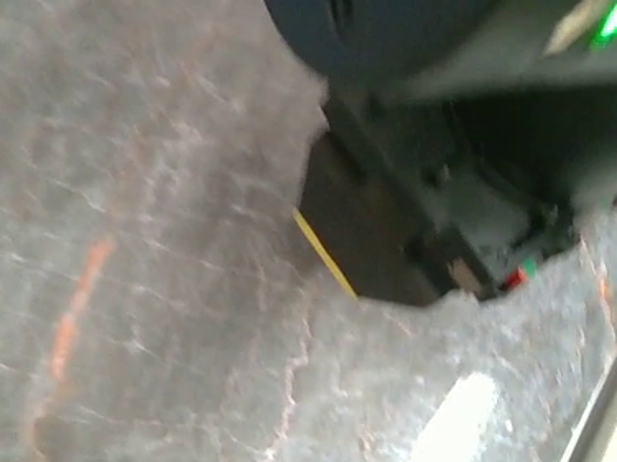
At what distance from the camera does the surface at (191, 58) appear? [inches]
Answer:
Approx. 11.0 in
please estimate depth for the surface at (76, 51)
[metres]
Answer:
Approx. 0.265 m
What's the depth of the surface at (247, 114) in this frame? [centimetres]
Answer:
Approx. 27.7 cm
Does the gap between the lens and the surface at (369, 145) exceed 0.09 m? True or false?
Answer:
True
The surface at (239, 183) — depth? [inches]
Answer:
Approx. 10.4 in
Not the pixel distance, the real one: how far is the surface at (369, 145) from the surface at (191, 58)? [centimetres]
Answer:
Approx. 15.1 cm
